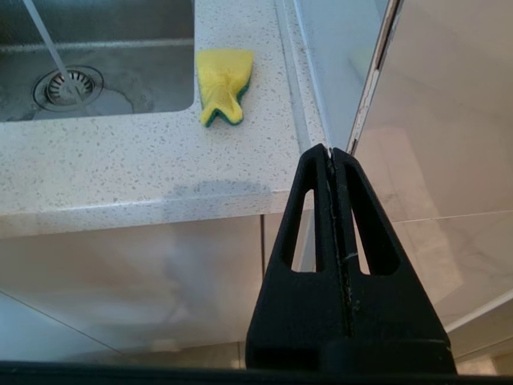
[request] Wider than 20 mm? I mean the sponge at (222, 64).
[reply] yes
